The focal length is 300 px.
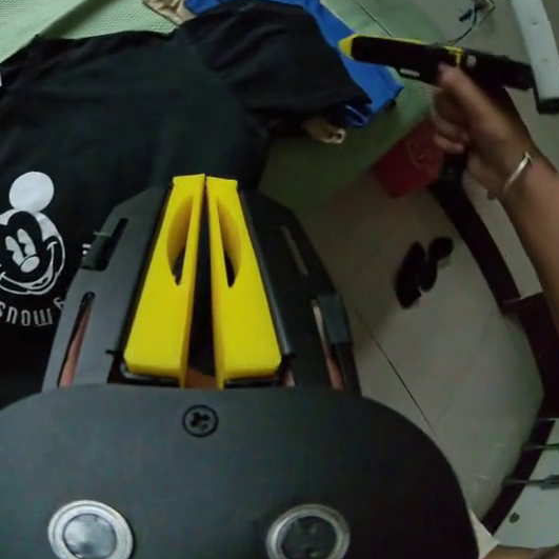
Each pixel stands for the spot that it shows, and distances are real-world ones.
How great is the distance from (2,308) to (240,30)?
42.8cm

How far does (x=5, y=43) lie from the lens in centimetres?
18.8

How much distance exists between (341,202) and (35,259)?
943mm

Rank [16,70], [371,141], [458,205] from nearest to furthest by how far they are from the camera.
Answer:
[16,70] → [371,141] → [458,205]

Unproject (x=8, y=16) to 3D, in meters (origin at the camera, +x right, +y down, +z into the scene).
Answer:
(-0.400, -0.380, 0.186)

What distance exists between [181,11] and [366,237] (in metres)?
0.901

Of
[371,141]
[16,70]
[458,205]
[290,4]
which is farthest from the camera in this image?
[458,205]

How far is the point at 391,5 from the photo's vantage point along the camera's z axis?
54.9 centimetres

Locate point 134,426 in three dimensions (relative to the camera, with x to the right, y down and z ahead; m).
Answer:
(-0.026, 0.030, 0.051)

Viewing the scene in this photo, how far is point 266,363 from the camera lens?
73 millimetres

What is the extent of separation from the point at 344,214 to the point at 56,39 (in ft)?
3.098

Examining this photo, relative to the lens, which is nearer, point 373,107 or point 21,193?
point 21,193

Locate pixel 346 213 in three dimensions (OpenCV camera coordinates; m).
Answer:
(0.238, -0.218, 1.008)

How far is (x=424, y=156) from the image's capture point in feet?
2.776

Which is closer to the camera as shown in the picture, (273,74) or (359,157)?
(273,74)

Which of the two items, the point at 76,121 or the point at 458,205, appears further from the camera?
the point at 458,205

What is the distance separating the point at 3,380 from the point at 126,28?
0.468m

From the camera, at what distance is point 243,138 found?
0.298m

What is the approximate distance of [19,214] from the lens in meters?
0.200

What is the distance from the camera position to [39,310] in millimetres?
216

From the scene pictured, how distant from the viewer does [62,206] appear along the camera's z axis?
0.220 meters

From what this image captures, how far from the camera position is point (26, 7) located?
199 mm

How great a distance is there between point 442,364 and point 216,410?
1309mm
